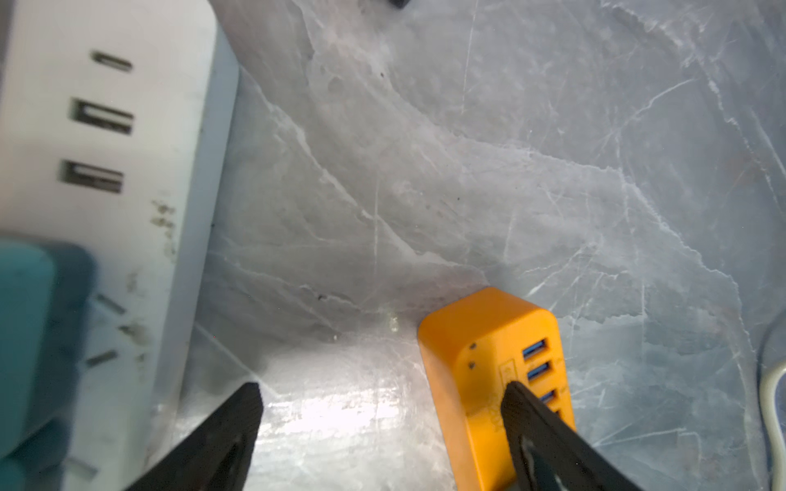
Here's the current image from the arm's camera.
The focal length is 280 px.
From the tips of the fingers, how far is it to the orange power strip at (489, 341)? Use a full sentence.
Answer:
The distance from the fingertips to the orange power strip at (489, 341) is 1.7 inches.
